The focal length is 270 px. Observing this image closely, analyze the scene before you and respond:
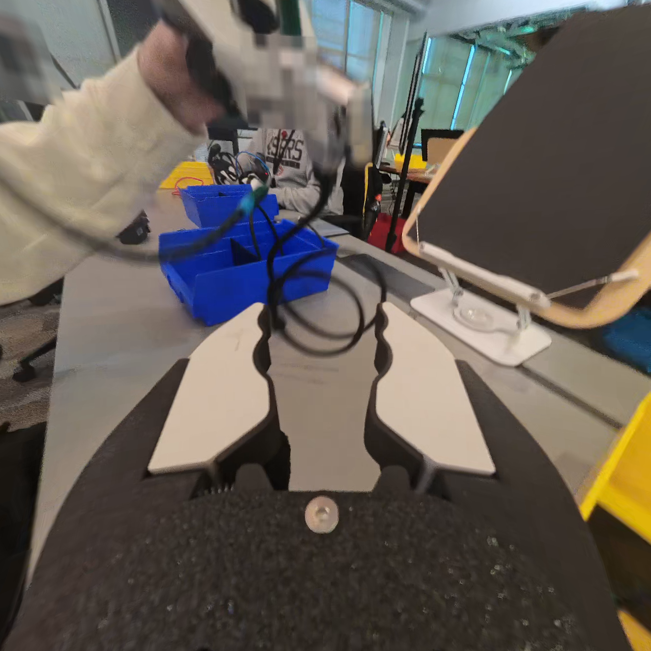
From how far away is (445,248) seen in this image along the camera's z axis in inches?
17.94

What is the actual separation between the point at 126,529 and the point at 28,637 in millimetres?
15

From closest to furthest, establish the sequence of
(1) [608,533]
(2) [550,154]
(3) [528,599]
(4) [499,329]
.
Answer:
1. (3) [528,599]
2. (1) [608,533]
3. (2) [550,154]
4. (4) [499,329]

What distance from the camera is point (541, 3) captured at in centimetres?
354.5

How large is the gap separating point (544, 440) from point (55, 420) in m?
0.571

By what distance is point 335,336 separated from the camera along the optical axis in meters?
0.471

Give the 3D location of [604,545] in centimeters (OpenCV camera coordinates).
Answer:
(21.0, 16.6, 20.6)

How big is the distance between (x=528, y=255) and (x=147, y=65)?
46.6 cm

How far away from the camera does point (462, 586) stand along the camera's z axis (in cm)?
4.1

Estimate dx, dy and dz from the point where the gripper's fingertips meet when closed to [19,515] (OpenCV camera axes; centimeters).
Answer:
(-31.8, 20.7, 14.1)

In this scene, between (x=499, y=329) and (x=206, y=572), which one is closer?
(x=206, y=572)

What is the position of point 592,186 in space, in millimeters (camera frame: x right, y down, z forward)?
(338, -176, 346)

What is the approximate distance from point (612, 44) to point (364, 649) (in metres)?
0.694

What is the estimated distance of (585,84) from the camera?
39.0 centimetres

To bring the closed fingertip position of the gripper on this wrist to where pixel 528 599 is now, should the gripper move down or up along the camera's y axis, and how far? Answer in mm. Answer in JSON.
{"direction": "down", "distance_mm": 50}

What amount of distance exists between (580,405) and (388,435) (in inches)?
18.67

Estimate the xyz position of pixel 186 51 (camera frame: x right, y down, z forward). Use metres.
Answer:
(-0.094, -0.185, 0.184)

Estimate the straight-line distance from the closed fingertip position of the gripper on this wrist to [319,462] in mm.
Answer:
215

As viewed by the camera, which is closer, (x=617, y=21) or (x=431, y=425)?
(x=431, y=425)

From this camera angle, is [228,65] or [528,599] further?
[228,65]

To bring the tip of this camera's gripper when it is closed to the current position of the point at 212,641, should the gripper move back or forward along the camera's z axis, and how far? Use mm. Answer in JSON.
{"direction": "back", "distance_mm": 107}

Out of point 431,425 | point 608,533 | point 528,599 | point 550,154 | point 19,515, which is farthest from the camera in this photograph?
point 550,154

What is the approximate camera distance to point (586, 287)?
0.327 m

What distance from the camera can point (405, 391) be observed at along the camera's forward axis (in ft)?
0.260

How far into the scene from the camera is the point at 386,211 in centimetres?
372.4

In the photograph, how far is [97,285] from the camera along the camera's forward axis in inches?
21.46

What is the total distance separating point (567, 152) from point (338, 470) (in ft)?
1.679
